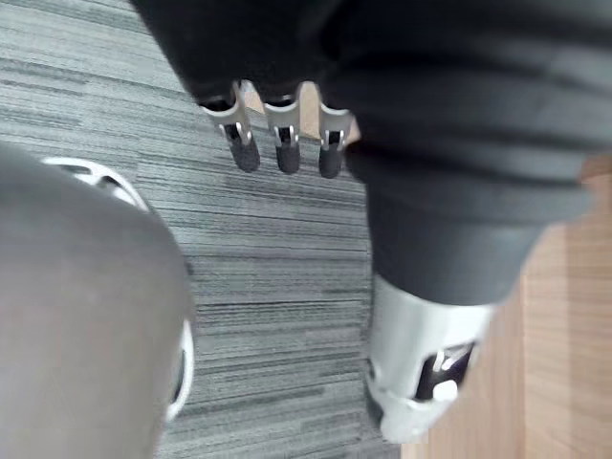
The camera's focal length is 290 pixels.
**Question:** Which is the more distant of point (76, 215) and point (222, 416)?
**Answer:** Point (222, 416).

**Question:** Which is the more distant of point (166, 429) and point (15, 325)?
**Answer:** Point (166, 429).

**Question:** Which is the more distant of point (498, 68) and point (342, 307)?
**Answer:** Point (342, 307).

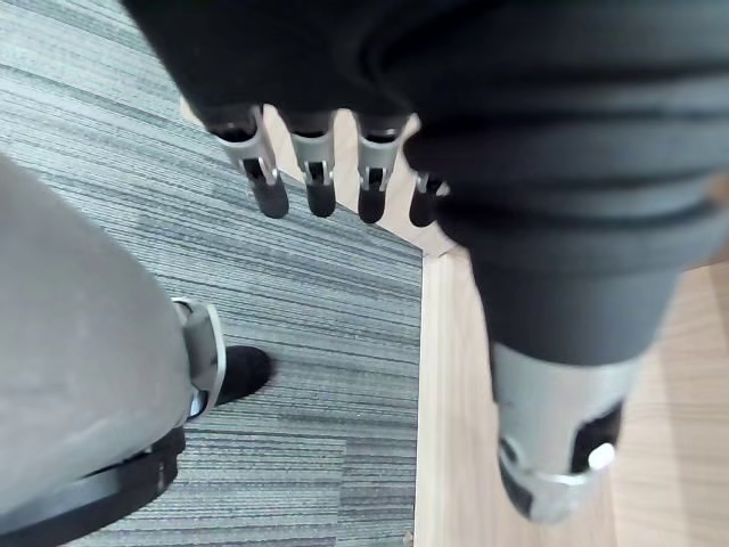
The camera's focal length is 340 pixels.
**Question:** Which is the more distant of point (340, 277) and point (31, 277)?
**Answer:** Point (340, 277).

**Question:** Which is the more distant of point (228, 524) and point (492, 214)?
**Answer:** Point (228, 524).

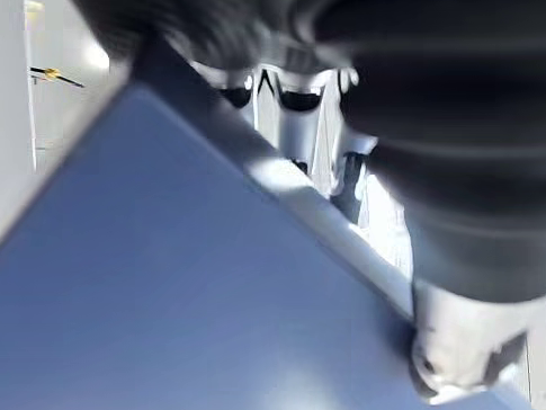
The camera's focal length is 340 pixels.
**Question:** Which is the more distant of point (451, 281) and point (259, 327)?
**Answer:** Point (259, 327).

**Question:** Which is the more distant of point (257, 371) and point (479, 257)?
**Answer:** Point (257, 371).

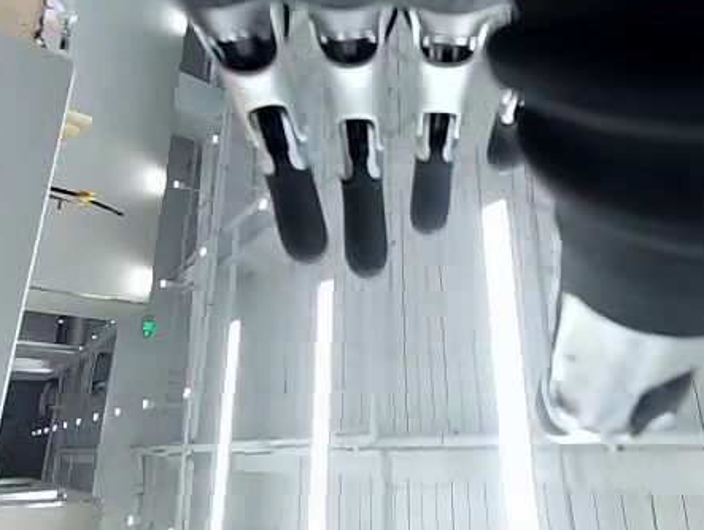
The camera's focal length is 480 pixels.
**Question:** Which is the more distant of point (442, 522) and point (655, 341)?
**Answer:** Point (442, 522).

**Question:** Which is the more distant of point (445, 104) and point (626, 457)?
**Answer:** Point (626, 457).

